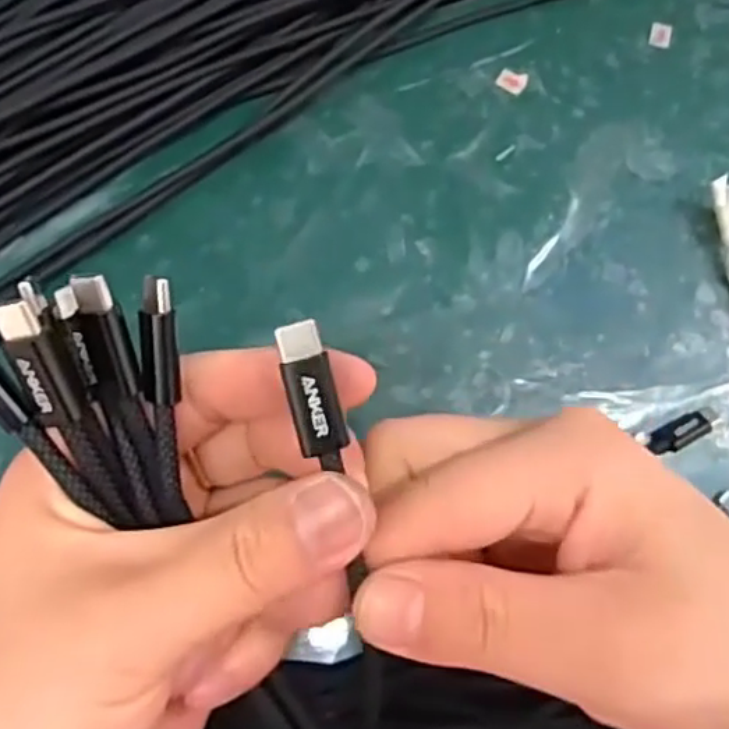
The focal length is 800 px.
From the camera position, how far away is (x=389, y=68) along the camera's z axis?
347 mm

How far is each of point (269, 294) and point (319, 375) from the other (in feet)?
0.582

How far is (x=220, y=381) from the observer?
18.0 centimetres

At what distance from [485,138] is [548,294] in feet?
0.246

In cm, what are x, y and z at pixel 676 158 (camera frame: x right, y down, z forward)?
(13.8, -9.2, 33.3)

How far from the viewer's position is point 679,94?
33.7 cm

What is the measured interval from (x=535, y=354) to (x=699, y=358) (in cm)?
6.6

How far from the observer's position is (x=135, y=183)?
342 millimetres

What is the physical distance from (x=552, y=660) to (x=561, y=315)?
0.609ft

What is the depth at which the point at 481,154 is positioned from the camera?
1.107ft

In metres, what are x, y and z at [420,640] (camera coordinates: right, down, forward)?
(0.012, 0.052, 0.167)

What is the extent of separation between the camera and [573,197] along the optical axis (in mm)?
331

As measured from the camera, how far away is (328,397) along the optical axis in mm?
161

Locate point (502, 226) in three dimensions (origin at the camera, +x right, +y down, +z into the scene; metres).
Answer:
(0.059, -0.061, 0.331)

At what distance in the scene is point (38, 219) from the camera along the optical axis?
0.337 m

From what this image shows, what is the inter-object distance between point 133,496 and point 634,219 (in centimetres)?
24.0

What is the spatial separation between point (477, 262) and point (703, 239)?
9.7 centimetres

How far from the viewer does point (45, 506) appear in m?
0.171
